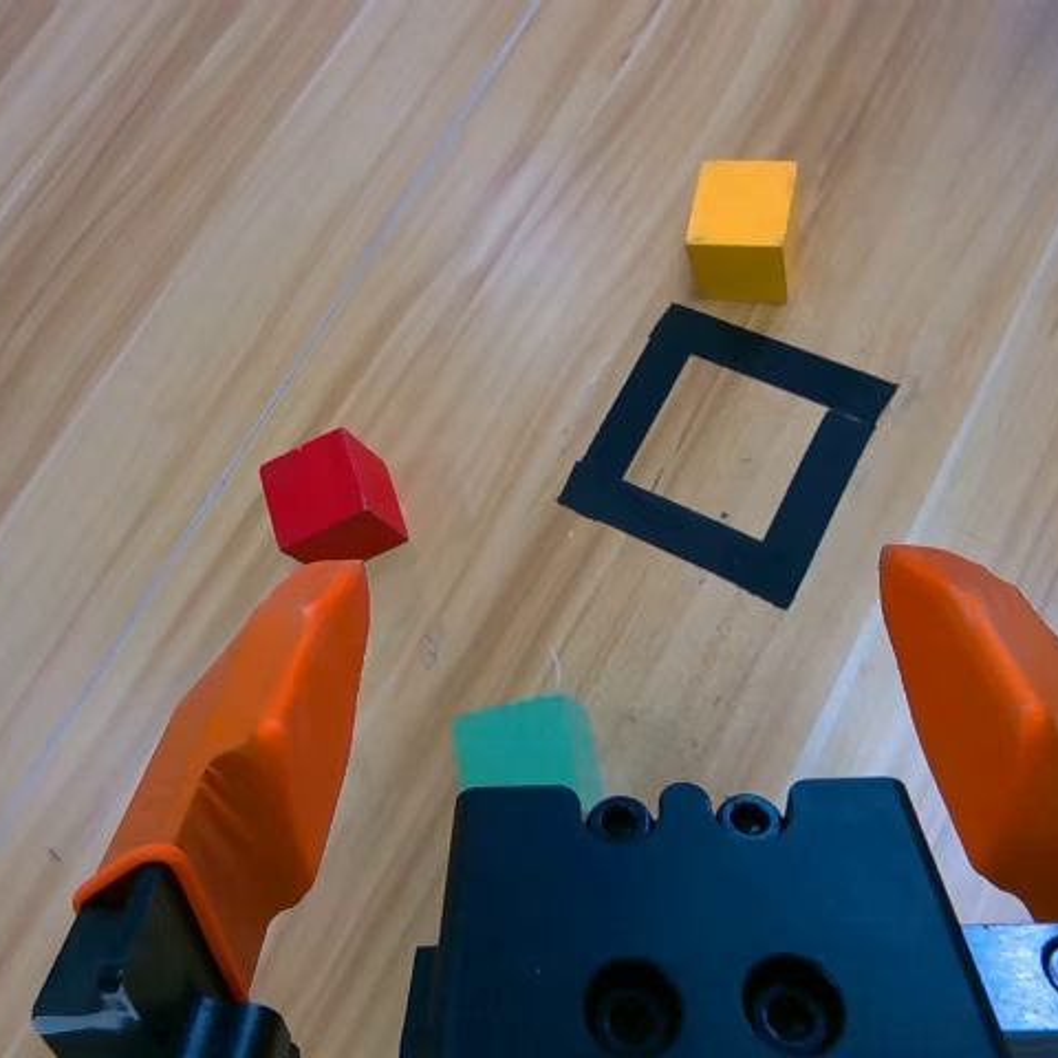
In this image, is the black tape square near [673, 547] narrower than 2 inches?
No.
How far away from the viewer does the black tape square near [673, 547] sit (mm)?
I'd say 342 millimeters.
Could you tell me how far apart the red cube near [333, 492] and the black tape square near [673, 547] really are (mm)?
Around 135 millimeters.
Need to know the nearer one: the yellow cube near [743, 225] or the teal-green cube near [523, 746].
The teal-green cube is closest.
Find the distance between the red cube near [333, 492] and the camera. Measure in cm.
Around 34.0 centimeters.
